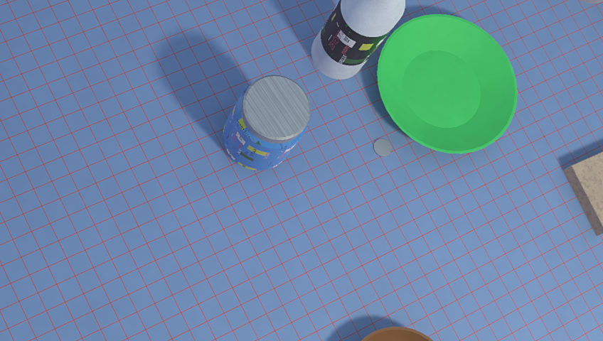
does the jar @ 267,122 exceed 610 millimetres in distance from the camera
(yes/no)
Yes

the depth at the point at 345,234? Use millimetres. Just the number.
1114

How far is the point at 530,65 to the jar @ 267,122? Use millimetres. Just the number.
373

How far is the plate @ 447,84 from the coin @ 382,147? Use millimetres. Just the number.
112

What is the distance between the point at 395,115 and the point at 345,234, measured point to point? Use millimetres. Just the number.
140

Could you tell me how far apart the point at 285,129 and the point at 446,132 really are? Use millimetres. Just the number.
229

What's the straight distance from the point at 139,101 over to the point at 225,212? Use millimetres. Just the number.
146

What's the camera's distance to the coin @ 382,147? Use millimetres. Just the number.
1151

